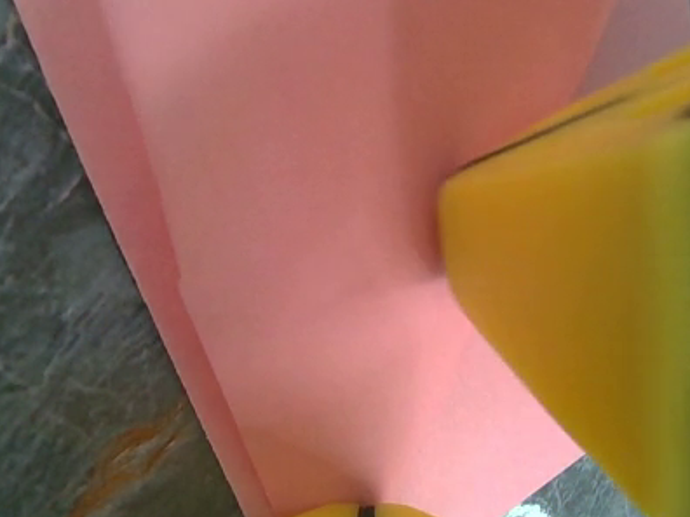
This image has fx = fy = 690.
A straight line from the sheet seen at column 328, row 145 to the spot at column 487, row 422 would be five centimetres long.
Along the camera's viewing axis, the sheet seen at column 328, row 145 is eight centimetres out.
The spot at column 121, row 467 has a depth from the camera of eight centimetres.
